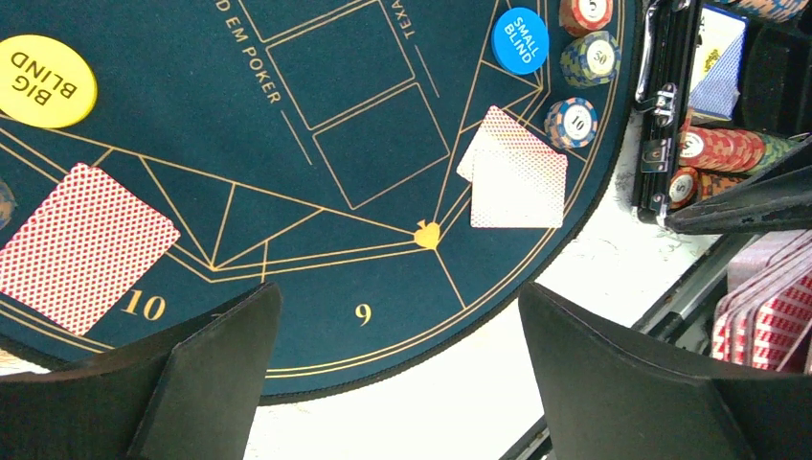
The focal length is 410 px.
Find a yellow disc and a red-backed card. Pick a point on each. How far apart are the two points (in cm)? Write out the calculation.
Yellow disc: pixel (49, 88), depth ≈ 23.4 cm
Red-backed card: pixel (94, 237), depth ≈ 25.3 cm
Difference across the image ≈ 8.6 cm
Depth difference = 25.3 − 23.4 = 1.9 cm
Total distance = √(difference across the image² + depth difference²) = √(8.6² + 1.9²) = 8.8 cm
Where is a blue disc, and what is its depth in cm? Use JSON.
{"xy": [520, 35], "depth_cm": 32.3}
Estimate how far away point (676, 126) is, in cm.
34.1
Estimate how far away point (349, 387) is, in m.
0.32
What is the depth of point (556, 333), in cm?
11.3
